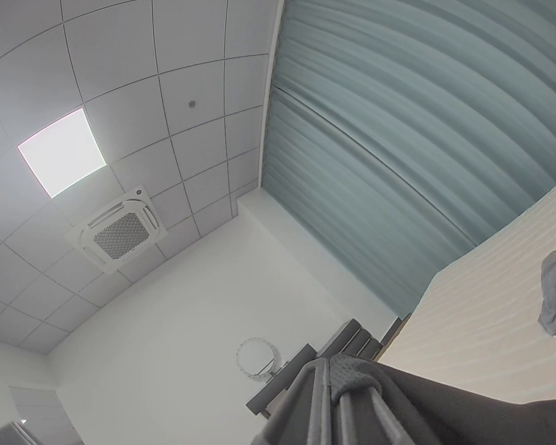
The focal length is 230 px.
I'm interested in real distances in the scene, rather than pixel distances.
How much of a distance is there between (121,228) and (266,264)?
1.92 metres

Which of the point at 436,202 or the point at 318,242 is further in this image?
the point at 318,242

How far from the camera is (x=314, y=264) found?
3.01 m

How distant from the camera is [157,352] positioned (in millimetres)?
2572

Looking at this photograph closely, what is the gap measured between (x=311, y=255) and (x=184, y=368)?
2.23 metres

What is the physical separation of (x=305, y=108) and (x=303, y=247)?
178.0 centimetres

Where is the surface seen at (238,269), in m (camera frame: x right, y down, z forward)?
(-0.581, 0.655, 3.255)

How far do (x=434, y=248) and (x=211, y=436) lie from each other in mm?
3250

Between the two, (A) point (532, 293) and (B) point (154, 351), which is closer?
(A) point (532, 293)

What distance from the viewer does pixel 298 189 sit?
2971 mm

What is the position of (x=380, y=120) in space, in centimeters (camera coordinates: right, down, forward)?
(78.3, -82.6, 162.6)

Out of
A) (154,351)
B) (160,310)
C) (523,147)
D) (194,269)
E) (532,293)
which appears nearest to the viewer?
(532,293)

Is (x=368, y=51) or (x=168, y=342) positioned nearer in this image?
(x=368, y=51)

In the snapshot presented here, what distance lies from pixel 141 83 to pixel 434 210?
2548 millimetres

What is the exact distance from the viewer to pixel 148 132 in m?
1.90

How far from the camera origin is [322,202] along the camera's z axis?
2721 mm

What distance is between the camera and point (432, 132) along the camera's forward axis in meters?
1.34

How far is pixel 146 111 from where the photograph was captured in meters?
1.76

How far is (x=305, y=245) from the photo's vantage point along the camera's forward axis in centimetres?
316.3

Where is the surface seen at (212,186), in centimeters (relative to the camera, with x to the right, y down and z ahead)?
(-85.2, -46.5, 297.4)

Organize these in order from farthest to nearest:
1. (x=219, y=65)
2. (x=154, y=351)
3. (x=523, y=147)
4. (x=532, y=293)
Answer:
(x=154, y=351)
(x=219, y=65)
(x=523, y=147)
(x=532, y=293)

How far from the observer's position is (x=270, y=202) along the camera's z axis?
3.53 metres

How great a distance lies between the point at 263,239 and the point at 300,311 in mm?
1186
